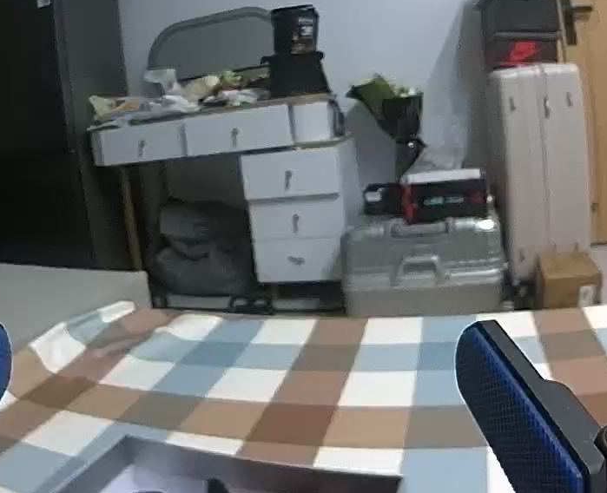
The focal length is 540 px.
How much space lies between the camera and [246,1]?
2.114m

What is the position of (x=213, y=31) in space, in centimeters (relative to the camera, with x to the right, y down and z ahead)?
(-37.4, -90.9, 212.2)

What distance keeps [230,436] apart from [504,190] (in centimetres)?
145.4

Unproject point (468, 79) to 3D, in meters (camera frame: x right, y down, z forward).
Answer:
(0.676, -0.646, 2.008)

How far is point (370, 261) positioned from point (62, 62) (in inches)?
55.55

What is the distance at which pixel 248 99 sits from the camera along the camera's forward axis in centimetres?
182.3

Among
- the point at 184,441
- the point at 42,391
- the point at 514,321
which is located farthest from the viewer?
the point at 514,321

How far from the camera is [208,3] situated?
7.068ft

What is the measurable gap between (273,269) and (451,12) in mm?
1228

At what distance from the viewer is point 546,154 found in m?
1.532

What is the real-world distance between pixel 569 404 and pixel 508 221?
5.456ft

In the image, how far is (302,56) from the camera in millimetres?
1742

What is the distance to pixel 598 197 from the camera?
1997 mm

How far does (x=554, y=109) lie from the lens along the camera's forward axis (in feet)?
4.885

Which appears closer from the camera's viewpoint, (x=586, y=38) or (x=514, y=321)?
(x=514, y=321)

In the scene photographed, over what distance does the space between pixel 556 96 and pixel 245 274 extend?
4.178 feet

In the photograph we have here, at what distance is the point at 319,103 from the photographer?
69.83 inches

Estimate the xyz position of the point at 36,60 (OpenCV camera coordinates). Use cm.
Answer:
(-107.6, -73.8, 188.1)

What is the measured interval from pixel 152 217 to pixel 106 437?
1920mm

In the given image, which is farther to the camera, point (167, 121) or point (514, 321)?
point (167, 121)

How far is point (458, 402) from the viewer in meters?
0.437

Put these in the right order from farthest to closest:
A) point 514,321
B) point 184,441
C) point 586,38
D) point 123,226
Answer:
1. point 123,226
2. point 586,38
3. point 514,321
4. point 184,441
